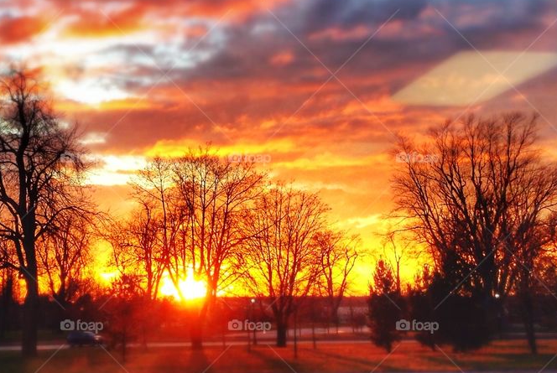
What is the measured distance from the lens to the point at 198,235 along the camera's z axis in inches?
1521

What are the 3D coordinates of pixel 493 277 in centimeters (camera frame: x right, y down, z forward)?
(1167, 493, 3872)

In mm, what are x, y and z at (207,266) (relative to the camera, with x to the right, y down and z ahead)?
(-3967, 4455, 38695)

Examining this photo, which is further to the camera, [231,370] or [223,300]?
[223,300]

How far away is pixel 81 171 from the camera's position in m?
29.3

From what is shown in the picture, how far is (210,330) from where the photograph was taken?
46.0 m

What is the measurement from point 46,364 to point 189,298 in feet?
46.0

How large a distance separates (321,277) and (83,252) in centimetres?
1650

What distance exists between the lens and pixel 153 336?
49.9m

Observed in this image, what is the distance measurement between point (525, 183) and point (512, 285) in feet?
20.9

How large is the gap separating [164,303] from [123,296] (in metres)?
11.7

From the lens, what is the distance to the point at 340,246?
4232 centimetres

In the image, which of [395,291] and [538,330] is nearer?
[395,291]

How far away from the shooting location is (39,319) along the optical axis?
131 feet

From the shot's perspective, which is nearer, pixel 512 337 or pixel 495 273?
pixel 495 273

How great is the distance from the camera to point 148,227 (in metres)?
39.3

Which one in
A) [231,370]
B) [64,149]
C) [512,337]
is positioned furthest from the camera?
[512,337]

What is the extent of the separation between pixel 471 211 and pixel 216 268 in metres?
16.0

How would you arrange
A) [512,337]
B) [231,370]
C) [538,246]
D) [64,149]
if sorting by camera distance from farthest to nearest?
[512,337] > [538,246] > [64,149] > [231,370]

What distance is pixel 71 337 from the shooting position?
46903mm

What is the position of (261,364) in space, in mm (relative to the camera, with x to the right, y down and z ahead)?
(-664, 6760, 26507)

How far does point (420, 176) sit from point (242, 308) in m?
13.5

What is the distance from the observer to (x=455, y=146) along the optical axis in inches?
1692
